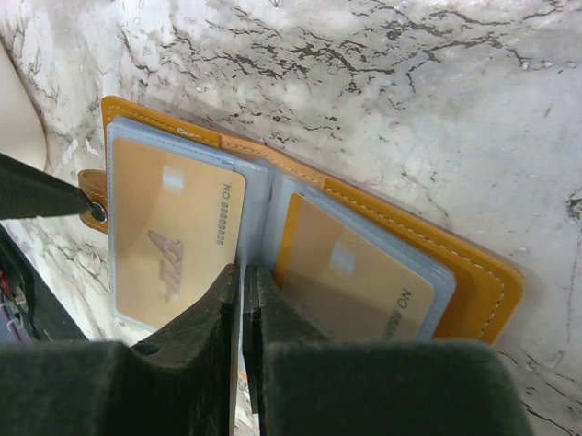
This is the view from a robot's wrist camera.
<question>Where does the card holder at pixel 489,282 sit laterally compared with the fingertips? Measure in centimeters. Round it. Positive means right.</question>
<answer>6</answer>
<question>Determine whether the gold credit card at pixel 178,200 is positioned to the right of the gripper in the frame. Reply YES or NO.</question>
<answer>NO.</answer>
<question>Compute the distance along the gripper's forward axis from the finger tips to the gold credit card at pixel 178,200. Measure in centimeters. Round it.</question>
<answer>2</answer>
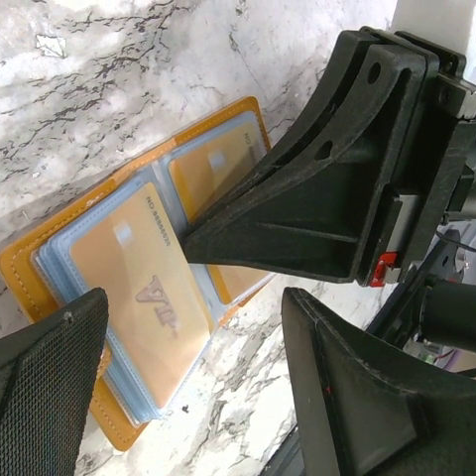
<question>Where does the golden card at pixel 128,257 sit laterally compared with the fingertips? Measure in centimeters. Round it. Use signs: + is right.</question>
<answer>-3</answer>
